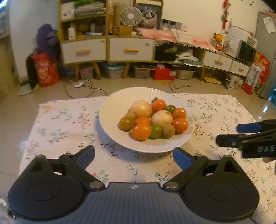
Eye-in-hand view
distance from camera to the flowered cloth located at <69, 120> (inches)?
It's roughly 11.5 in from the lens.
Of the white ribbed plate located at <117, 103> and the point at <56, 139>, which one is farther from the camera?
My answer is the white ribbed plate located at <117, 103>.
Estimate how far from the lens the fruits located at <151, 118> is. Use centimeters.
The depth is 27.5 cm.
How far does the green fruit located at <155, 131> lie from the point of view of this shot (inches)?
The depth is 9.7 in.
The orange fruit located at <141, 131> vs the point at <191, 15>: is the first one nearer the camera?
yes
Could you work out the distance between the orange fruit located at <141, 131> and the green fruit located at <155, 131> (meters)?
0.033 m
